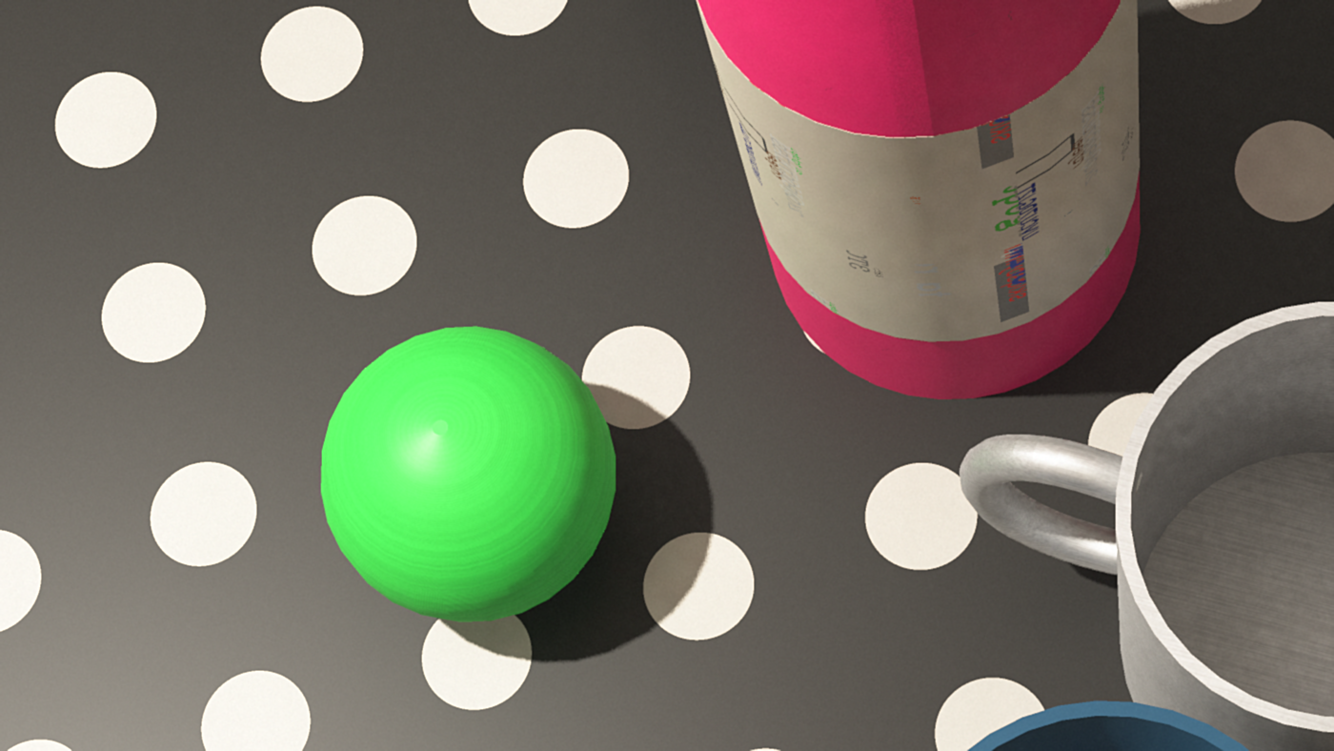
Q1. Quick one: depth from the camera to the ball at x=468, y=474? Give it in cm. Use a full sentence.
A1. The depth at the ball at x=468, y=474 is 76.1 centimetres.

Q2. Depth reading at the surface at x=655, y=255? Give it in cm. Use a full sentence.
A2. The camera sees the surface at x=655, y=255 at a depth of 84.2 centimetres.

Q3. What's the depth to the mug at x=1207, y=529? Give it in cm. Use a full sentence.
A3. In camera coordinates, the mug at x=1207, y=529 has a depth of 79.8 centimetres.

